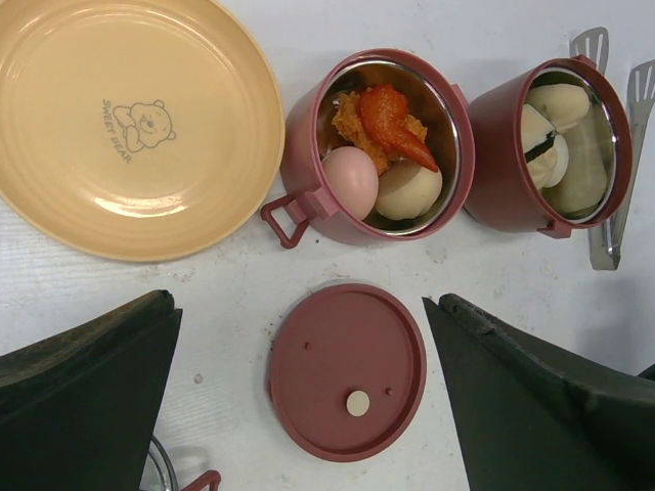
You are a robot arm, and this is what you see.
After a quarter turn clockwise of the image, which of the maroon lid or the pinkish egg at [348, 164] lies closer to the left edge? The maroon lid.
If the image were displayed upside down on a monitor, which of the maroon lid or the pinkish egg at [348, 164] would a viewer see further down the screen? The pinkish egg.
